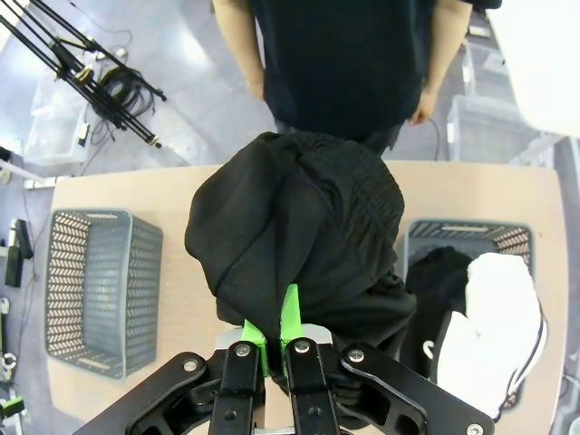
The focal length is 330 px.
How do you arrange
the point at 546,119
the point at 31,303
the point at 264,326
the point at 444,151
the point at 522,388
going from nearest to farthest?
1. the point at 264,326
2. the point at 522,388
3. the point at 546,119
4. the point at 444,151
5. the point at 31,303

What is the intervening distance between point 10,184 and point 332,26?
252.5 centimetres

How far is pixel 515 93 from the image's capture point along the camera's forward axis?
58.7 centimetres

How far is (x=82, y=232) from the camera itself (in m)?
0.63

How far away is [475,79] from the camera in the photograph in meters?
1.43

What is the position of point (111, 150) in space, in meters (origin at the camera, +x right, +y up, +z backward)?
(-1.027, 0.435, -1.685)

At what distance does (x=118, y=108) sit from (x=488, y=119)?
73.16 inches

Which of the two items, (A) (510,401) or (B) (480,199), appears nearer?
(A) (510,401)

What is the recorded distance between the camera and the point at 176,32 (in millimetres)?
1785

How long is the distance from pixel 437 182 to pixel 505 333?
12.74 inches

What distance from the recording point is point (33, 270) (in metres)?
1.64

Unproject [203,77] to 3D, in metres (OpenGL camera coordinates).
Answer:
(-0.484, 0.835, -1.684)

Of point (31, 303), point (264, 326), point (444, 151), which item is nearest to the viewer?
point (264, 326)

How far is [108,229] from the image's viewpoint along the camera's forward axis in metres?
0.64

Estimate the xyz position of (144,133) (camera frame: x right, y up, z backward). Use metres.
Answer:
(-0.723, 0.462, -1.496)

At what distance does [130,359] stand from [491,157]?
1.68 m

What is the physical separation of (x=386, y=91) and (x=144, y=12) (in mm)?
2229

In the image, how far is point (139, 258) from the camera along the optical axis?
53.5 centimetres

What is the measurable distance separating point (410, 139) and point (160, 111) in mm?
1336

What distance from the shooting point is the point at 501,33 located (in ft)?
2.03

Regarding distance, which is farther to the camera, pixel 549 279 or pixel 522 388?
pixel 549 279

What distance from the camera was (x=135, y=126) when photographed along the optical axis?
1.45 meters

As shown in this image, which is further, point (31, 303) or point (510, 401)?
point (31, 303)
